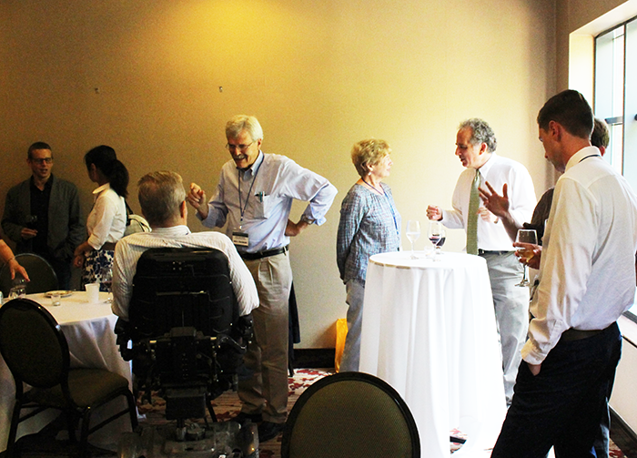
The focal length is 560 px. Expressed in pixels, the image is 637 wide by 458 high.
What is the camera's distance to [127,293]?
7.89 ft

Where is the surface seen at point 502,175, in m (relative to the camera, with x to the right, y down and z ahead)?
(1.18, -0.34, 3.58)

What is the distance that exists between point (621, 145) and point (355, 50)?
212 centimetres

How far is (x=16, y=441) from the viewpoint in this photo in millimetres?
3100

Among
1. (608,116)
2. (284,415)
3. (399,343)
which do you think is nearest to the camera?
(399,343)

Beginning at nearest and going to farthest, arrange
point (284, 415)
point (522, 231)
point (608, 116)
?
point (522, 231), point (284, 415), point (608, 116)

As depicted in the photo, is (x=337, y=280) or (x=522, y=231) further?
(x=337, y=280)

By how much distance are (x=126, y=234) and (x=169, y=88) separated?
4.45 feet

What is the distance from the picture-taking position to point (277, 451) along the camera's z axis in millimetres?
3096

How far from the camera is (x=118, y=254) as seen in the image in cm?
238

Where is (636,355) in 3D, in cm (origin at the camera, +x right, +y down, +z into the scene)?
(174, 69, 308)

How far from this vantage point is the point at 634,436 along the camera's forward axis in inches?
118

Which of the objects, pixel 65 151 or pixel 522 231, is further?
pixel 65 151

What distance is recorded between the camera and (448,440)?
109 inches

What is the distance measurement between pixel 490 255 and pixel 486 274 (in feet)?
2.08

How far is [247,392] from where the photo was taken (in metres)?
3.50

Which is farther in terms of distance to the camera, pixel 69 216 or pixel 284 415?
pixel 69 216

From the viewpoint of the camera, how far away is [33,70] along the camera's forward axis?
15.3ft

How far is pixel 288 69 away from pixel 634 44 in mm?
2506

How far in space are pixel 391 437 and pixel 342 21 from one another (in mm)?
3778

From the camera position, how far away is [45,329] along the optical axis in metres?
2.73

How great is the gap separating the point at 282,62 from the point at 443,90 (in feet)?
4.42

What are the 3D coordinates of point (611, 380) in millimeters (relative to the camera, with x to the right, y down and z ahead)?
(963, 496, 1841)
